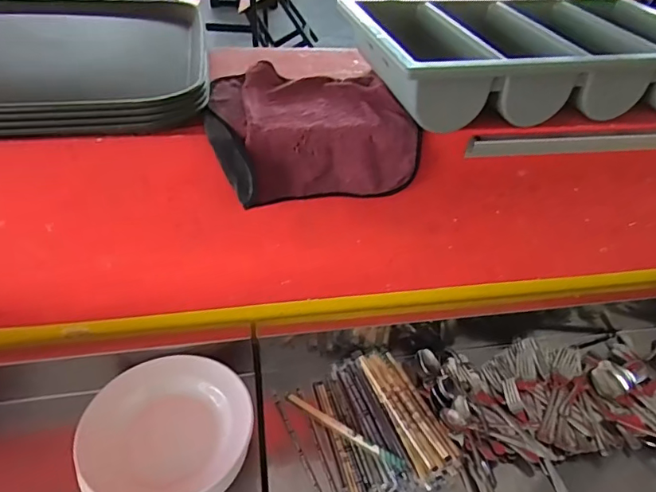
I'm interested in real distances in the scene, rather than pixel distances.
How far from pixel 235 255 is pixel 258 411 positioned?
0.25 m

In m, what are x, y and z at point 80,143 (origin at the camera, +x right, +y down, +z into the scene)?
(-0.286, -0.118, 0.621)

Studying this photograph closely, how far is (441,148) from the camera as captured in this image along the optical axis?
672 mm

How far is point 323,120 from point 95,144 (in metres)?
0.27

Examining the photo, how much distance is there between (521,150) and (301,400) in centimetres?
49.8

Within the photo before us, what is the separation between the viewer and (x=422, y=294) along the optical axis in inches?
33.65

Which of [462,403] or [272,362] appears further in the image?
[272,362]

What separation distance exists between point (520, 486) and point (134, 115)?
73.7 centimetres

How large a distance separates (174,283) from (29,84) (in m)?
0.42

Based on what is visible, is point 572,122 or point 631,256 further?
point 631,256

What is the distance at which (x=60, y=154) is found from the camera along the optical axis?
62.6cm

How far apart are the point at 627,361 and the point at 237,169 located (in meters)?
0.74

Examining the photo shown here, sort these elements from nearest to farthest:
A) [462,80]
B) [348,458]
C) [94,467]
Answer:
[462,80] < [94,467] < [348,458]

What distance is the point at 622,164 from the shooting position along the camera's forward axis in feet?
2.30

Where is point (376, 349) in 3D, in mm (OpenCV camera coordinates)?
(83, 176, 867)

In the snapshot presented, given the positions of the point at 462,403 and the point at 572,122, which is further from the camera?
the point at 462,403

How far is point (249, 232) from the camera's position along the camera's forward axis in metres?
0.74

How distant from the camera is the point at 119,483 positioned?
0.66m

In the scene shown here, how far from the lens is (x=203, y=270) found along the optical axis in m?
0.76

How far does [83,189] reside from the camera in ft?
2.13

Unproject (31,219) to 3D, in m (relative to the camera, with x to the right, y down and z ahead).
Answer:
(-0.367, -0.033, 0.666)

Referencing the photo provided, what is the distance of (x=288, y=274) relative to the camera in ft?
2.62

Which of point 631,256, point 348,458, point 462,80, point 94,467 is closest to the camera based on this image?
point 462,80
